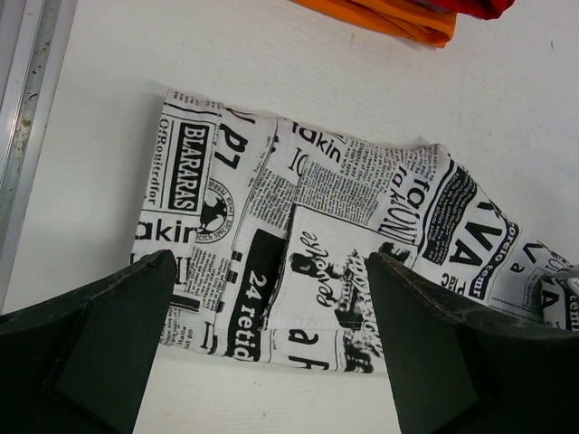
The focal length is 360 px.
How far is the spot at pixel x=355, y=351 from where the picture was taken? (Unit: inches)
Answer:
12.9
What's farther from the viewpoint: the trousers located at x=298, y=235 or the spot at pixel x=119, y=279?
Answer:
trousers located at x=298, y=235
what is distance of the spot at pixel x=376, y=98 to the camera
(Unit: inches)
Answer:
13.6
